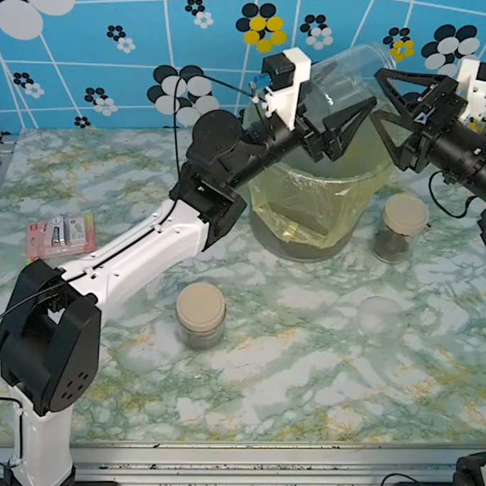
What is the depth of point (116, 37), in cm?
106.6
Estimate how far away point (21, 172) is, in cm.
117.5
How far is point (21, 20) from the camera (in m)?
1.032
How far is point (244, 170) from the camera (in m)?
0.643
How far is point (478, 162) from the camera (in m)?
0.583
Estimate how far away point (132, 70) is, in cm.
112.9
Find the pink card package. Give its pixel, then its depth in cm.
(63, 235), 103.0 cm
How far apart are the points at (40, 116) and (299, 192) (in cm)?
70.8
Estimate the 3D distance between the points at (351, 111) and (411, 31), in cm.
55.3
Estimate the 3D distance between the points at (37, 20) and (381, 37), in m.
0.696
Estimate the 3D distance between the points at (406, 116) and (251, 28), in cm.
56.0
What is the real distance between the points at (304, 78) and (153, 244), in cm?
24.9
